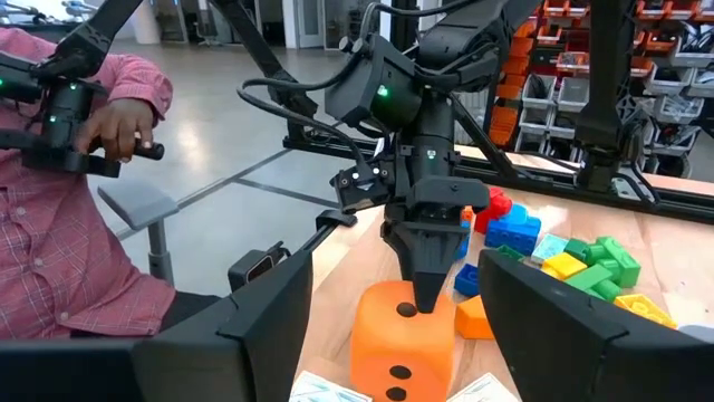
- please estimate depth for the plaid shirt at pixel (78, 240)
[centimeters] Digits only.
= 48.4
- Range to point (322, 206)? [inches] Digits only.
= 87.9
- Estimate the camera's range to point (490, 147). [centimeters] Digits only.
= 64.7
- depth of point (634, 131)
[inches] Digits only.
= 21.6
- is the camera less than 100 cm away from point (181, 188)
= nope
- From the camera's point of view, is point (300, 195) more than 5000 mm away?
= nope
